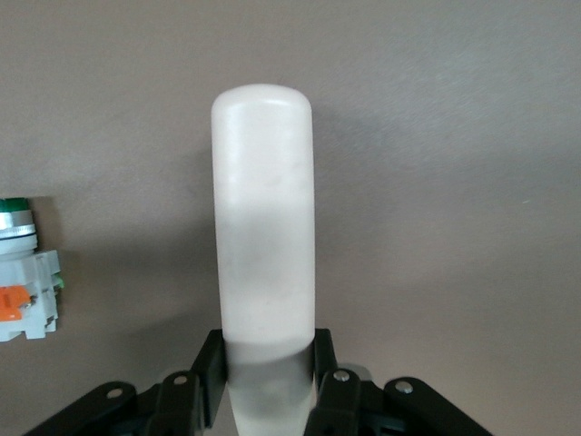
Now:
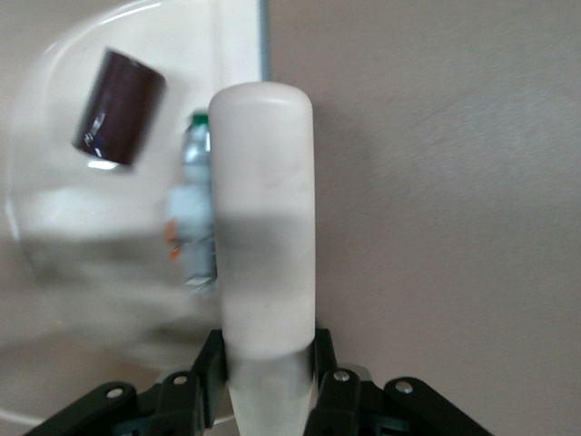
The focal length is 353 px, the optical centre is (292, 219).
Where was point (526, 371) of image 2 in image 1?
hidden
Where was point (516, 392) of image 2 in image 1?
hidden
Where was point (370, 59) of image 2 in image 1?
[4, 165]
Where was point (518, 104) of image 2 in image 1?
[130, 190]
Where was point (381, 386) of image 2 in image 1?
on the gripper
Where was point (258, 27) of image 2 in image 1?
out of view
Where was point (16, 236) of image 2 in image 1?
out of view
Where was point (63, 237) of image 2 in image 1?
out of view
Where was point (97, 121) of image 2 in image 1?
out of view
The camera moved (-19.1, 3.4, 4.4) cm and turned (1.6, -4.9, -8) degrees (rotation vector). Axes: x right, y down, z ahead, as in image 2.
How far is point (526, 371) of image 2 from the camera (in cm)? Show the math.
In image 1: hidden, so can't triangulate
Estimated depth ≈ 18.4 cm
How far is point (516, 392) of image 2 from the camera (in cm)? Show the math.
In image 1: hidden, so can't triangulate
Estimated depth ≈ 18.6 cm
